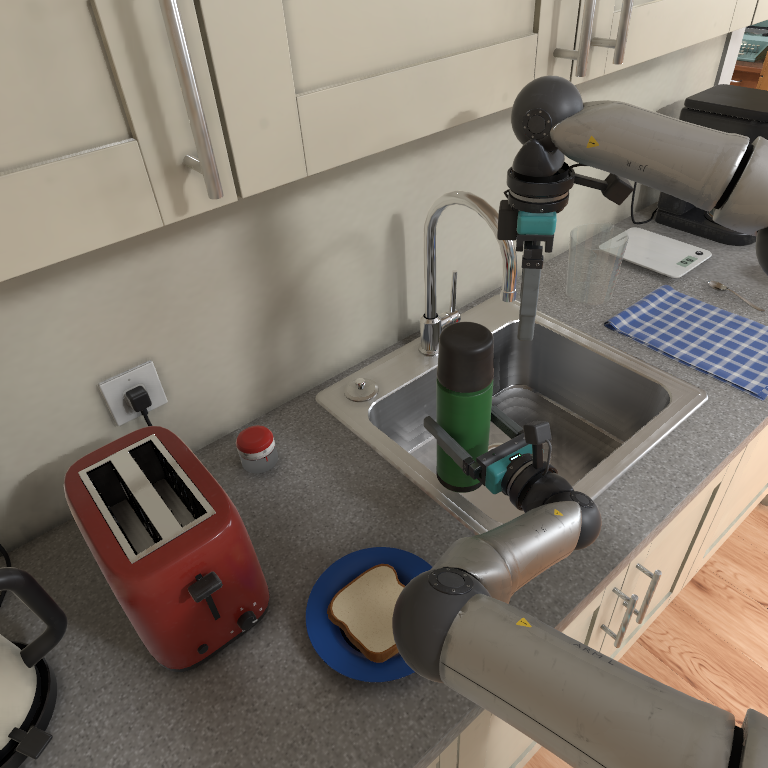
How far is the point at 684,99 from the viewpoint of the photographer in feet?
5.185

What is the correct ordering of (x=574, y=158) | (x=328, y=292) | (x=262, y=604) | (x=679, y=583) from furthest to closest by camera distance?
(x=679, y=583) > (x=328, y=292) > (x=262, y=604) > (x=574, y=158)

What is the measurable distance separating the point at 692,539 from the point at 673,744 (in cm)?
118.2

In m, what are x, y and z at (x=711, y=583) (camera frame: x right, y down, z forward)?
(0.977, 0.595, 1.792)

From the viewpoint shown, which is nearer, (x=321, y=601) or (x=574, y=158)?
(x=574, y=158)

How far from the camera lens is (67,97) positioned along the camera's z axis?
1.375 ft

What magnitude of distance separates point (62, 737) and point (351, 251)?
0.819 metres

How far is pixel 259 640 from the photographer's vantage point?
0.784 m

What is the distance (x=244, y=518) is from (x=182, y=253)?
1.354 feet

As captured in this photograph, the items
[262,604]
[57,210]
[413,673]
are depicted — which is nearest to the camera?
[57,210]

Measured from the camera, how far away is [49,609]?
27.68 inches

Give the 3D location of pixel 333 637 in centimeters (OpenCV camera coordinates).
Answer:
(-6.4, 32.1, 76.1)

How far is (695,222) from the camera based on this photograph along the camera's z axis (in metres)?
1.549

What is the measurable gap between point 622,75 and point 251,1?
46.29 inches

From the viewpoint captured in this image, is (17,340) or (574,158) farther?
(17,340)

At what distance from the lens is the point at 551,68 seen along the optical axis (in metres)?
0.710

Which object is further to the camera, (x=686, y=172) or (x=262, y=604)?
(x=262, y=604)

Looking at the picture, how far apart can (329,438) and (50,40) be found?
0.753 m

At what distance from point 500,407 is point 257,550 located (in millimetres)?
673

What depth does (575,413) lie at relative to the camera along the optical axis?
131.8 cm

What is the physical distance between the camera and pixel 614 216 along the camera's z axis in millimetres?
1628

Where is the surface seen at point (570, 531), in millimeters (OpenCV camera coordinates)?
(203, 160, 654)

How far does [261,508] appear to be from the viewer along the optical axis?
95.3cm
